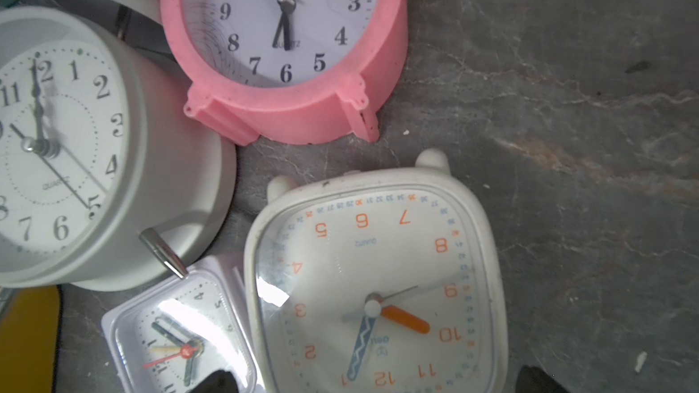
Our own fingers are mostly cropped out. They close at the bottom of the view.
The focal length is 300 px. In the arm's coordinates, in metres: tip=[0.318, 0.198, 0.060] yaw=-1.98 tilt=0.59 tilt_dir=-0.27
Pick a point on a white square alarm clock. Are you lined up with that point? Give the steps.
White square alarm clock: pixel (373, 304)
Spot straight below the gripper: (382, 363)
Gap right in the image: about -0.004 m
Gap up in the image: about 0.021 m
Image right, in the arm's axes = (cos(yaw), sin(yaw)) = (cos(-1.98), sin(-1.98)) = (-0.398, -0.917)
Image up, in the arm's axes = (-sin(yaw), cos(yaw)) = (0.917, -0.398)
Move = gap right * image right + gap up * image up = -0.004 * (-0.398, -0.917) + 0.021 * (0.917, -0.398) = (0.021, -0.005) m
Goal = tip + move = (0.318, 0.198) + (0.021, -0.005) = (0.339, 0.193) m
Length of the move = sqrt(0.021^2 + (-0.005)^2) = 0.022 m
Lined up (within 0.02 m)? 0.022 >= 0.02, so no
